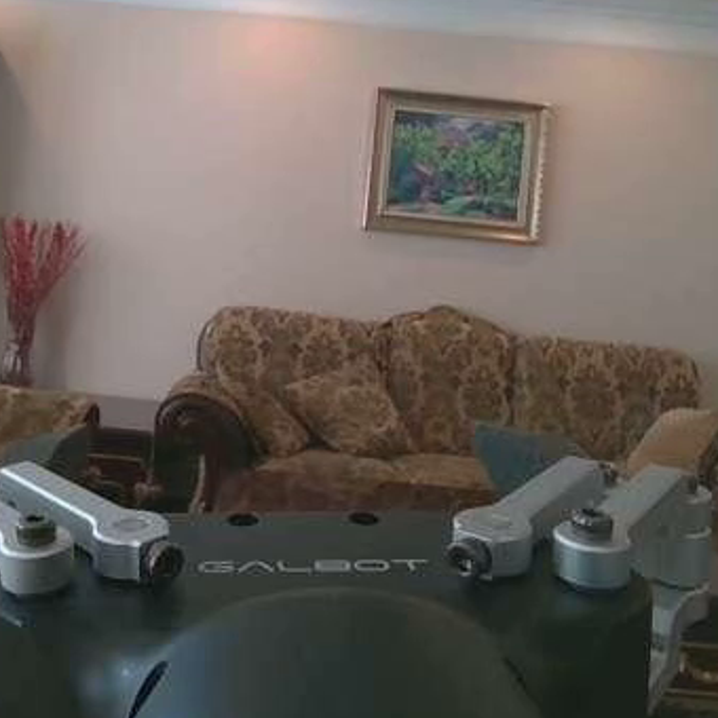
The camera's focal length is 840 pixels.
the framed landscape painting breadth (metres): 0.79
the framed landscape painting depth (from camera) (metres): 3.79
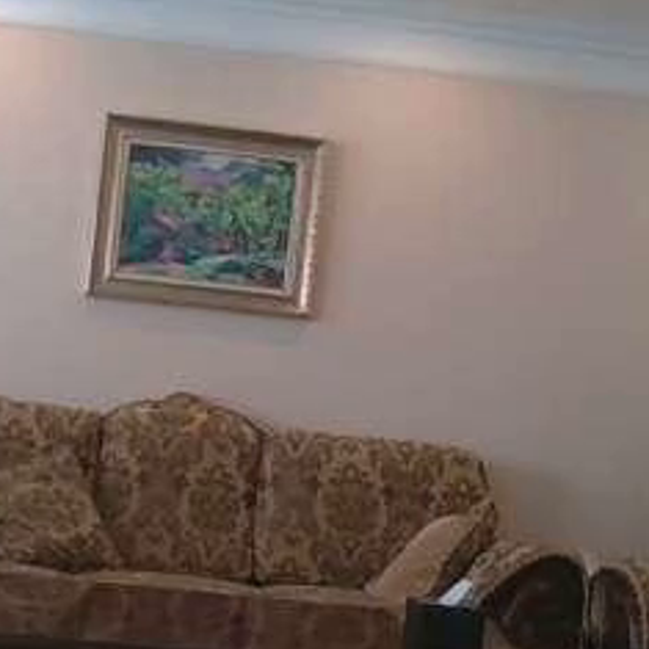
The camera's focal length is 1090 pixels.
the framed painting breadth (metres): 0.79
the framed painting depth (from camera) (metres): 3.86
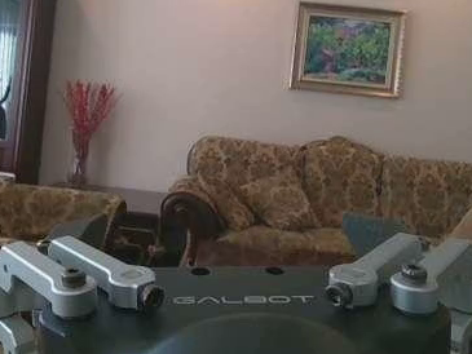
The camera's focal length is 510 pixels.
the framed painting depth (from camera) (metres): 3.74
